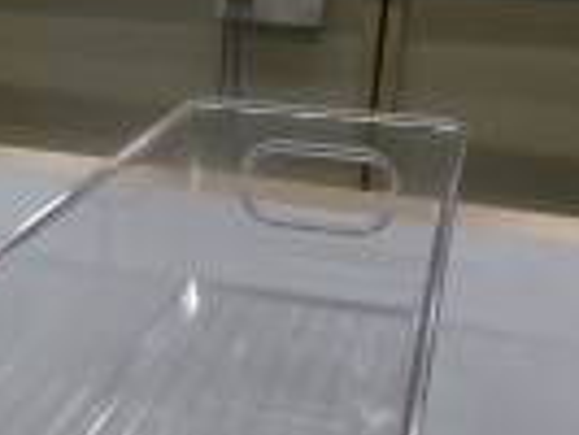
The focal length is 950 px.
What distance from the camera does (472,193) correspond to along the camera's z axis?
5.266 ft

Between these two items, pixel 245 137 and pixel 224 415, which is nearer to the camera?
pixel 224 415

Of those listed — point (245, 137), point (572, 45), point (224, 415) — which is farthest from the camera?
point (572, 45)

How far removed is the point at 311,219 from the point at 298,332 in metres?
0.04

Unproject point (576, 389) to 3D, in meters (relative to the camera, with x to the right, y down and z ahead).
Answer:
(0.091, 0.056, 0.320)

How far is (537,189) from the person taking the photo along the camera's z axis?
62.44 inches

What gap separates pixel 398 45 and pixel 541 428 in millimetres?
1297

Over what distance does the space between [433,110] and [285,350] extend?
4.198 ft

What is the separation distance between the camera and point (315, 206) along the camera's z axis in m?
0.36

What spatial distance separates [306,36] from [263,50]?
71mm

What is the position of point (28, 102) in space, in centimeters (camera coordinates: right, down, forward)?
(-46.3, -20.4, 165.6)

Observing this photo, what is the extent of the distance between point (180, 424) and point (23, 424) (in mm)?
62

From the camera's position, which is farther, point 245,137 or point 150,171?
point 245,137

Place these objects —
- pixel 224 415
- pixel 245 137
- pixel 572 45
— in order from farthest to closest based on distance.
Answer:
pixel 572 45
pixel 245 137
pixel 224 415

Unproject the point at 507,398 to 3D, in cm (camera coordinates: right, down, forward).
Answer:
(6.8, 5.8, 31.2)

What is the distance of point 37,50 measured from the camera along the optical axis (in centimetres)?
162.2

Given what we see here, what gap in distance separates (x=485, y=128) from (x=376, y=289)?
4.079 ft

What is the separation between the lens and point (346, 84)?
1.57m

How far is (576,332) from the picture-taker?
36.0 cm

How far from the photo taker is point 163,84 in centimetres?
160.7

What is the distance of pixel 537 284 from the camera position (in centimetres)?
40.1

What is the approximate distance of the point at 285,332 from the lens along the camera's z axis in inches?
13.38
